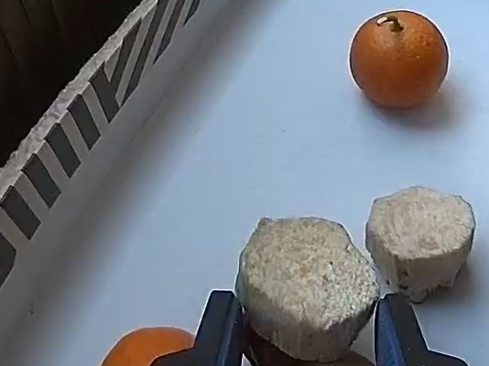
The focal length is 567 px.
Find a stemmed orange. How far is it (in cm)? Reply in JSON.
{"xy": [398, 57], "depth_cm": 16.9}
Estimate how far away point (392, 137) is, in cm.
18.5
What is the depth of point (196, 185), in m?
0.17
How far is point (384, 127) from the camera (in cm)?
18.7
